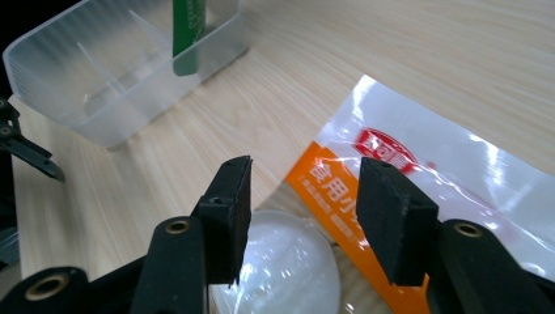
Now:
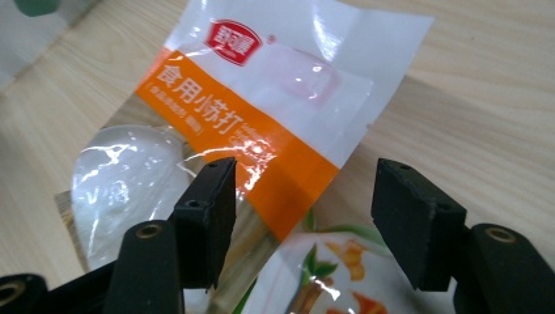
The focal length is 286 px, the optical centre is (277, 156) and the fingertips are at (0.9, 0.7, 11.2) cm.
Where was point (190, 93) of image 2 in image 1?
[337, 192]
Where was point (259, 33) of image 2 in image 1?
[416, 154]
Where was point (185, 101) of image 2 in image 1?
[331, 198]
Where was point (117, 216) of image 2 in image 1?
[260, 297]
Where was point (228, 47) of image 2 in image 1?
[377, 156]
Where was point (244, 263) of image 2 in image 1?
out of view
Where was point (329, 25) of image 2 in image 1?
[504, 176]
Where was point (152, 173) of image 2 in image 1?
[295, 262]
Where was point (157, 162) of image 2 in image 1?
[302, 254]
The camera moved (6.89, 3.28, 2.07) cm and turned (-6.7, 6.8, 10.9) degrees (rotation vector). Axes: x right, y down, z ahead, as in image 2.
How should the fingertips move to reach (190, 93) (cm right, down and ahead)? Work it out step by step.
Match in image 1: (337, 192)
Lens distortion: small
Without the rotation = (337, 192) rotated by (6.7, -6.8, -10.9) degrees = (305, 150)
Shift in x = 305 - 190 = 115 px
Pixels from centre = 305 - 277 = 28 px
Depth = (focal length · move right - pixels from centre · move ahead) / shift = (286 · 6.89 - 28 · 2.07) / 115 = (1970.54 - 57.96) / 115 = 1912.58 / 115 = 16.6 cm
Right of the camera = (x - centre x) · depth / focal length = (190 - 277) · 16.6 / 286 = -5.0 cm
Down from the camera = (y - centre y) · depth / focal length = (93 - 156) · 16.6 / 286 = -3.7 cm
From the fingertips = (right, down, depth) - fingertips = (-5.0, -3.7, 16.6) - (0.9, 0.7, 11.2) = (-5.9, -4.4, 5.4) cm
Would the fingertips close on that exact spot? no
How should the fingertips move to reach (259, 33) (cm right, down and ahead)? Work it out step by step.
Match in image 1: (416, 154)
Lens distortion: small
Without the rotation = (416, 154) rotated by (6.7, -6.8, -10.9) degrees = (372, 99)
Shift in x = 372 - 259 = 113 px
Pixels from centre = 372 - 277 = 95 px
Depth = (focal length · move right - pixels from centre · move ahead) / shift = (286 · 6.89 - 95 · 2.07) / 113 = (1970.54 - 196.65) / 113 = 1773.89 / 113 = 15.7 cm
Right of the camera = (x - centre x) · depth / focal length = (259 - 277) · 15.7 / 286 = -1.0 cm
Down from the camera = (y - centre y) · depth / focal length = (33 - 156) · 15.7 / 286 = -6.8 cm
From the fingertips = (right, down, depth) - fingertips = (-1.0, -6.8, 15.7) - (0.9, 0.7, 11.2) = (-1.9, -7.5, 4.5) cm
Would the fingertips close on that exact spot? no
